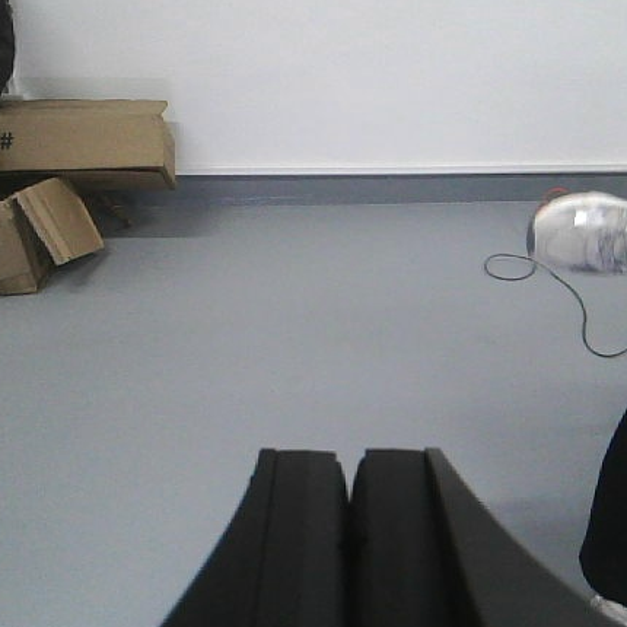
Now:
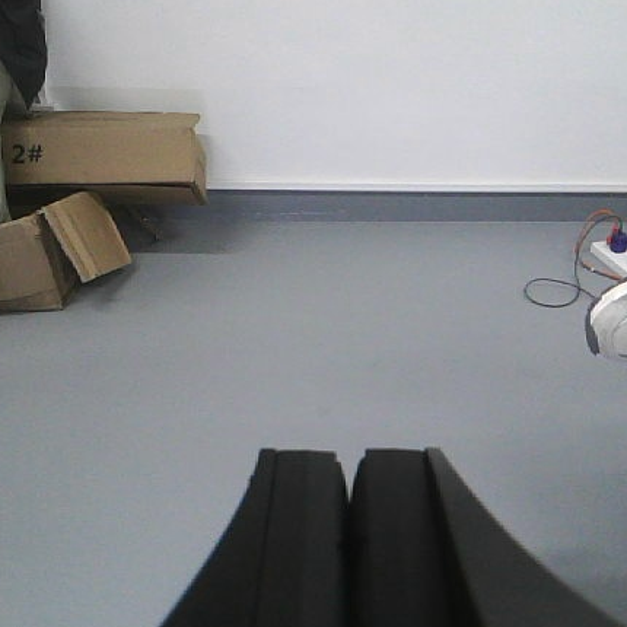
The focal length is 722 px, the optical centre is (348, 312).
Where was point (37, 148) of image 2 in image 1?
[7, 135]
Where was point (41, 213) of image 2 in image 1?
[14, 198]
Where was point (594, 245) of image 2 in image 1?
hidden
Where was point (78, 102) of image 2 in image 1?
[47, 91]
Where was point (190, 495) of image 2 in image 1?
[168, 459]
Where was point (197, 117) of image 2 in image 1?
[165, 104]
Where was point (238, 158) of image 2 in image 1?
[207, 144]
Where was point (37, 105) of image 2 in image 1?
[6, 95]
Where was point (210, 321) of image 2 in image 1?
[183, 300]
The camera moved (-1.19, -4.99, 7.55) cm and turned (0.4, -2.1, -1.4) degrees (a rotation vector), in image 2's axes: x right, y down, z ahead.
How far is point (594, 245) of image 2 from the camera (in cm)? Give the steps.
Same point in image 1: hidden, so can't triangulate
Depth by eye ≈ 215.8 cm
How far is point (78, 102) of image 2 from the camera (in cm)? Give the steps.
Same point in image 1: (47, 91)
Lens distortion: small
With the camera's turn undone = (47, 91) rotated by (-0.4, 2.1, 1.4) degrees = (84, 93)
Parallax in y = 93 - 102 = -9 px, too small to triangulate
Depth by eye ≈ 212.2 cm
